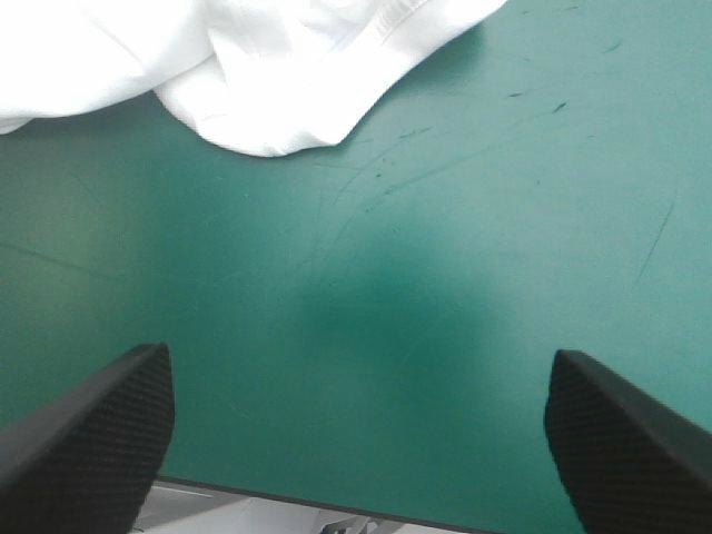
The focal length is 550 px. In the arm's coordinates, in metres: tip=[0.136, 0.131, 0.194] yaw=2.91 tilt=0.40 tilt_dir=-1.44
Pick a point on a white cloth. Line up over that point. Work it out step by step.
White cloth: at (268, 77)
Spot straight below the gripper: (397, 319)
Gap right in the picture ≈ -0.055 m
Gap up in the picture ≈ 0.101 m
Picture right, in the arm's axes = (cos(yaw), sin(yaw)) = (cos(2.91), sin(2.91)) = (-0.973, 0.230)
Picture up, in the arm's axes = (-sin(yaw), cos(yaw)) = (-0.230, -0.973)
Move = gap right * picture right + gap up * picture up = -0.055 * (-0.973, 0.230) + 0.101 * (-0.230, -0.973) = (0.030, -0.111) m
Target = tip + move = (0.136, 0.131) + (0.030, -0.111) = (0.166, 0.020) m
Length of the move = sqrt(0.030^2 + (-0.111)^2) = 0.115 m
Already lined up (within 0.02 m)? 0.115 >= 0.02, so no
